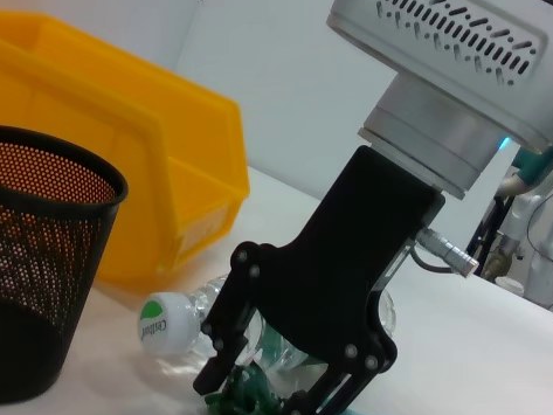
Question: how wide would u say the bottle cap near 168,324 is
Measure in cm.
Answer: 3.3 cm

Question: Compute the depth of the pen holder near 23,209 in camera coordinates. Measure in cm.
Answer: 29.0 cm

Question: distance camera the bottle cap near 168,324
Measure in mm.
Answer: 367 mm

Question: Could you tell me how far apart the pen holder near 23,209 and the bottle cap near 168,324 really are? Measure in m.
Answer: 0.112 m

